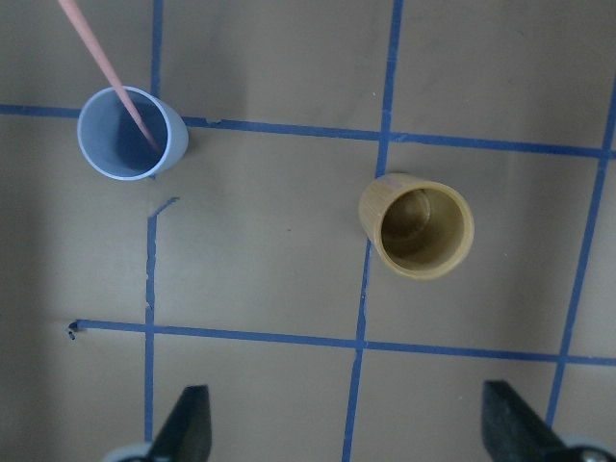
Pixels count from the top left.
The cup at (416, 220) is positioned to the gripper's right.
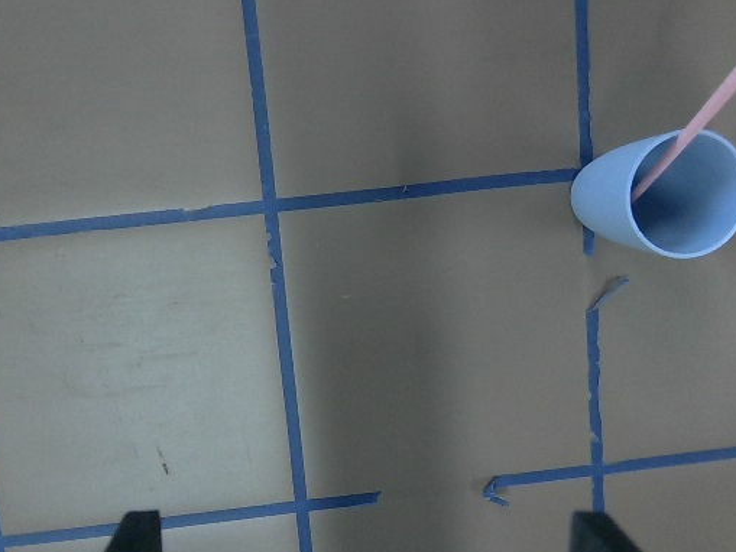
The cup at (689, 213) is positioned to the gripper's right.
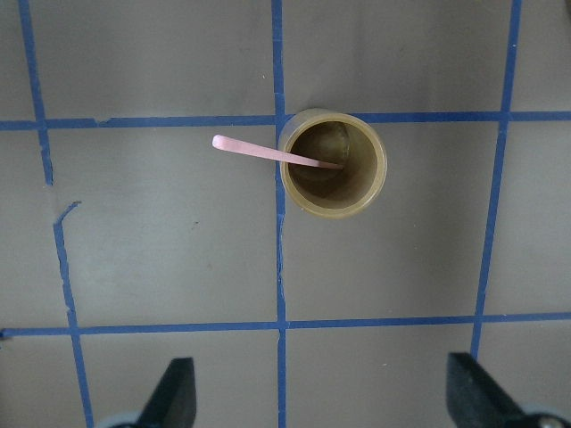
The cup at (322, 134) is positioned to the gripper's right.
